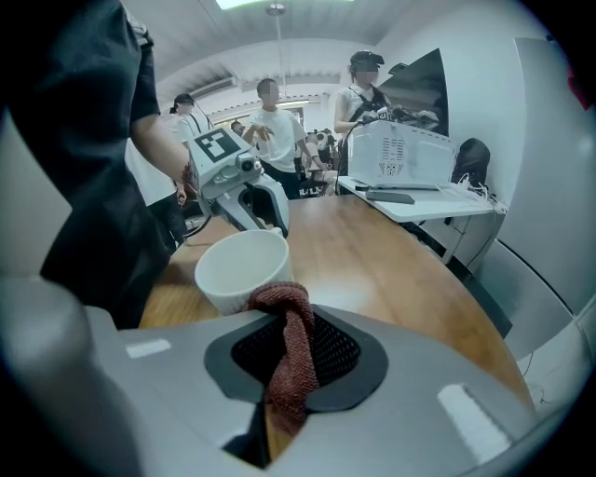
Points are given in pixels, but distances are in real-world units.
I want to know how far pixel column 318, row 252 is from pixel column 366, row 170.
467 millimeters
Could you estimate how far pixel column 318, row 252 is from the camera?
269 millimeters
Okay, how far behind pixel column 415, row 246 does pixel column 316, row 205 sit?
235 millimeters
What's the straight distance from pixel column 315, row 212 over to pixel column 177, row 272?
394 millimeters
